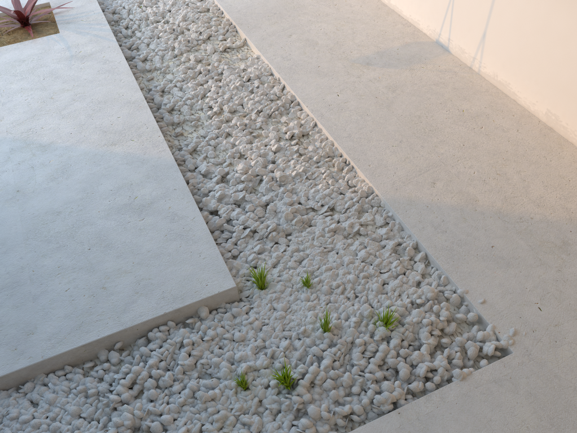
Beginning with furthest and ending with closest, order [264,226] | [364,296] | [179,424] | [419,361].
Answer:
1. [264,226]
2. [364,296]
3. [419,361]
4. [179,424]

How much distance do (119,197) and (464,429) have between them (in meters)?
1.80

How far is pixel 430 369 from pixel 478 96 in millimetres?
1801

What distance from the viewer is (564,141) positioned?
2648 mm

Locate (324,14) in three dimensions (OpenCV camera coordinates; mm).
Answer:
(256, -1444, 3746)

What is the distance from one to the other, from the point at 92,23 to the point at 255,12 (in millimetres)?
1166

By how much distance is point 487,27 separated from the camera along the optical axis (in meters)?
2.95

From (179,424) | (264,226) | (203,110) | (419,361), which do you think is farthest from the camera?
(203,110)

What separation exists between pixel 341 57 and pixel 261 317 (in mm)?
2007

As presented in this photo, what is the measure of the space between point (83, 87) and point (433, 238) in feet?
7.39

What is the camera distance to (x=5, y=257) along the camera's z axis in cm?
217

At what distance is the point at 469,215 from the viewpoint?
7.57 feet

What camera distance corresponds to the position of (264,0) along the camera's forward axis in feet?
13.0

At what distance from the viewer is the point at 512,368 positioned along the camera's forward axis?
1.77 metres

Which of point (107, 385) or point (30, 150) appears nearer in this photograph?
point (107, 385)

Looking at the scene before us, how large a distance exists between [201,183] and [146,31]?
1806 mm

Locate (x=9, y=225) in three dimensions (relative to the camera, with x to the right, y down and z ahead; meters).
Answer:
(-1.29, 0.04, 2.31)

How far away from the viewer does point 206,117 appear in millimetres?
3009

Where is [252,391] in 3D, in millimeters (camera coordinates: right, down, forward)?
(-132, 639, 1772)

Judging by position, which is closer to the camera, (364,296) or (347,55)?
(364,296)

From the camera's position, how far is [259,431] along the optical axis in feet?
5.53

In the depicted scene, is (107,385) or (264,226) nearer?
(107,385)

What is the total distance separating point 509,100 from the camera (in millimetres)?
2921
